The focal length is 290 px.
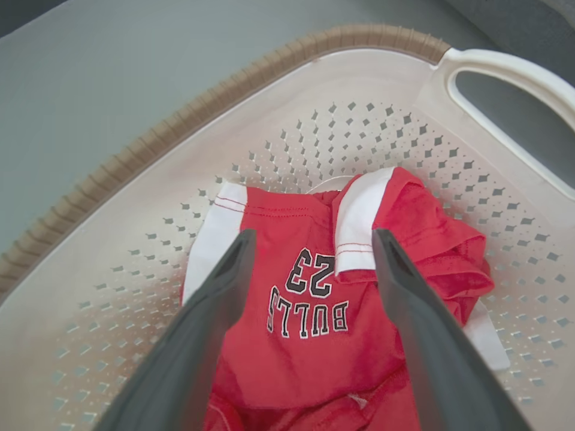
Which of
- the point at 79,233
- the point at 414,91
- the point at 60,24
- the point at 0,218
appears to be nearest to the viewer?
the point at 79,233

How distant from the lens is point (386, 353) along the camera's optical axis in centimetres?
17.3

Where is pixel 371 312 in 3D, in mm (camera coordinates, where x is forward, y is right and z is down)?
(182, 55, 64)

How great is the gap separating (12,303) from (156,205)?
81 millimetres

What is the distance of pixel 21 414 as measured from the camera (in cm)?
13.4

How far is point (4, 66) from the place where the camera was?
34.8cm

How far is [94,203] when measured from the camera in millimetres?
149

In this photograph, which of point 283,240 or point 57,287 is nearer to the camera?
point 57,287

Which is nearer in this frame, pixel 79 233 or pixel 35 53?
pixel 79 233

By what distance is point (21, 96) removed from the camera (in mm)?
339

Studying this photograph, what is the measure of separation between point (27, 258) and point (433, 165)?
24.7cm

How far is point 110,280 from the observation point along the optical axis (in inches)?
7.23

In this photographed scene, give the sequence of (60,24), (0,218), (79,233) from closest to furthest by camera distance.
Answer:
(79,233)
(0,218)
(60,24)

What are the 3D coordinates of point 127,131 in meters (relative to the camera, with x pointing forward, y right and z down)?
(0.329, -0.173, -0.092)

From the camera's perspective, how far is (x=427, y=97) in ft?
0.588

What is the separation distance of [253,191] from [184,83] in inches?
7.85

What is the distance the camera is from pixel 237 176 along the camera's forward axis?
212mm

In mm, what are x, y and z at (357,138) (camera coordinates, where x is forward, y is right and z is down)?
(230, 57, -62)

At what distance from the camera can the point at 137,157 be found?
0.486 ft

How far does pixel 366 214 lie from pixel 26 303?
200mm

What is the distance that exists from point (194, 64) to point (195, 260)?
24.8 cm

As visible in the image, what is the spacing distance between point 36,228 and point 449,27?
401mm

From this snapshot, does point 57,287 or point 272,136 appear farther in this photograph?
point 272,136
